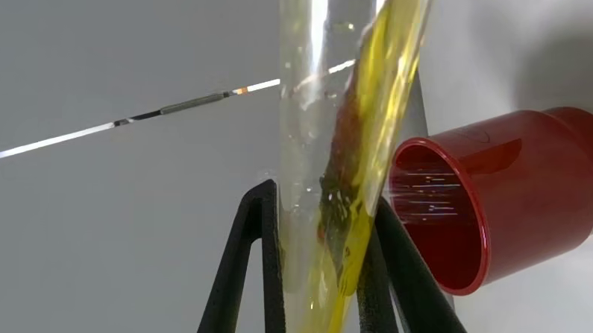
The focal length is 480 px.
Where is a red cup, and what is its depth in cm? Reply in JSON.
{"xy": [510, 185], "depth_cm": 21.2}
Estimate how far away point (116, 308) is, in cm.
36.1
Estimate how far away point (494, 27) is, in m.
0.29
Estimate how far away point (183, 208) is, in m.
0.36
